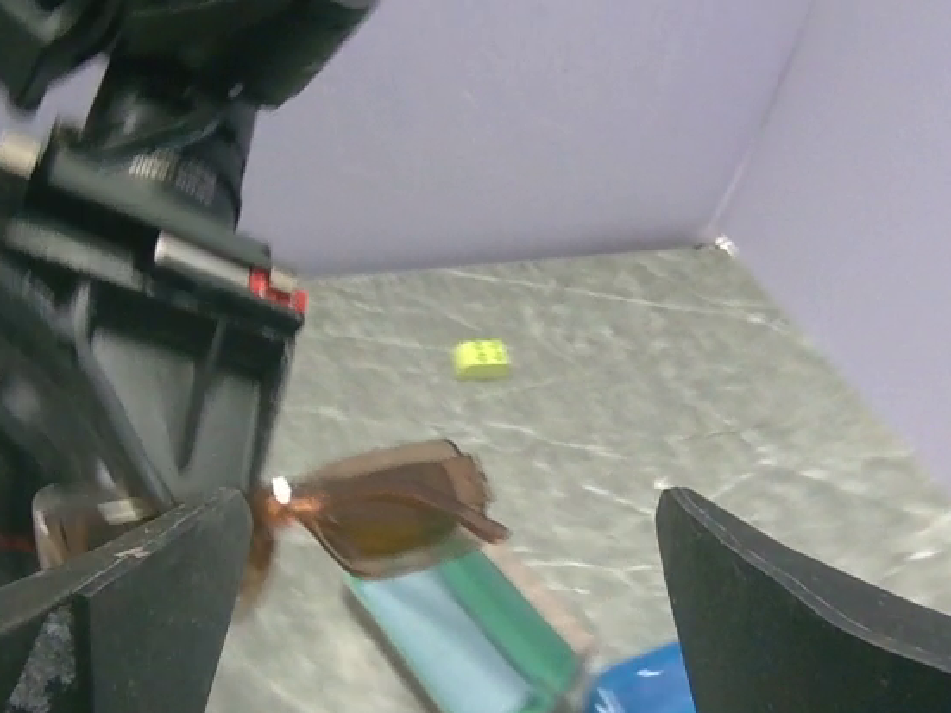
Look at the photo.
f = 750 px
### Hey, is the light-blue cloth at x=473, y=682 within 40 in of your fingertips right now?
Yes.

